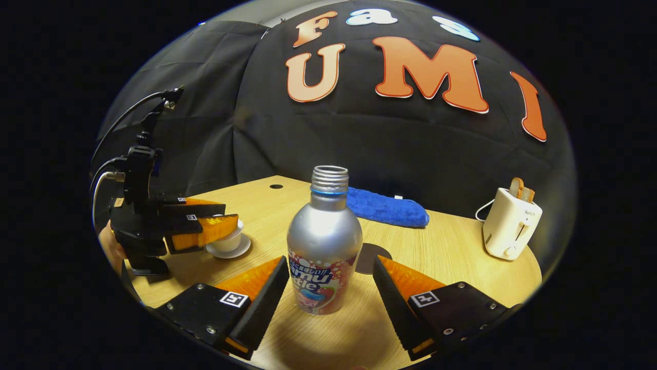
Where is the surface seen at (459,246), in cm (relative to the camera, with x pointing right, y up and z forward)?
(32.5, -16.5, 29.5)

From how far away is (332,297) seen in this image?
13.0 centimetres

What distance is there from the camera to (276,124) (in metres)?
0.67

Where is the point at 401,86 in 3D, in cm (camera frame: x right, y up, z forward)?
(21.4, 35.1, 37.2)

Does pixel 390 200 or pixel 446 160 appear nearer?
pixel 446 160

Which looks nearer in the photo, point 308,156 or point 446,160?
point 446,160

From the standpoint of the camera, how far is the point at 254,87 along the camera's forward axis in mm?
650

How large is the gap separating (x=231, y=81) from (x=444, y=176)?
1183 mm

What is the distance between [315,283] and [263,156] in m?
0.79

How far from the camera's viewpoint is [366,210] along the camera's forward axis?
470 millimetres

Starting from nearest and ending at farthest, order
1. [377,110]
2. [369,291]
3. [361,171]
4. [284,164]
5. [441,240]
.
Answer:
[369,291]
[441,240]
[377,110]
[361,171]
[284,164]

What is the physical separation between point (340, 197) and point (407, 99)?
466mm

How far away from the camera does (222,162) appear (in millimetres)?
778

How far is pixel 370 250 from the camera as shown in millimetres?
311

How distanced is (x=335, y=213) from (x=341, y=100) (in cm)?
52.4

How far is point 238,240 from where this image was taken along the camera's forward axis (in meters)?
0.24

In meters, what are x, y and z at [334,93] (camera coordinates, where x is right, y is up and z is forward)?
(0.015, 0.381, 0.492)

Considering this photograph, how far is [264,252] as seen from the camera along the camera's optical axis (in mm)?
263

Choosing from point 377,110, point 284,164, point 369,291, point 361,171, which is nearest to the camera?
point 369,291

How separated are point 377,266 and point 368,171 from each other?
18.23 inches

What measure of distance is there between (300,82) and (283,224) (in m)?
0.62

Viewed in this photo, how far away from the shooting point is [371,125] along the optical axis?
0.48 m

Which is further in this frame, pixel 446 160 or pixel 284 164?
pixel 284 164
